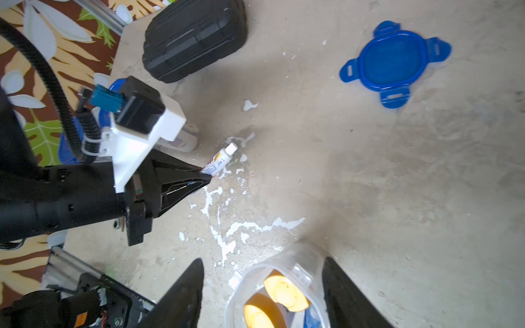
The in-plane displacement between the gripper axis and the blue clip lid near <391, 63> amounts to 7.2 inches to the right and 3.5 inches up.
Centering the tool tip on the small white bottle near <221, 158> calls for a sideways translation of 2.1 inches to the left.
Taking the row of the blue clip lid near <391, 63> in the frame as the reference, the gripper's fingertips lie below it.
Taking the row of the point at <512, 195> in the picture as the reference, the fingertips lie below it.
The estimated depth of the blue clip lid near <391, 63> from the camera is 10.3 inches.
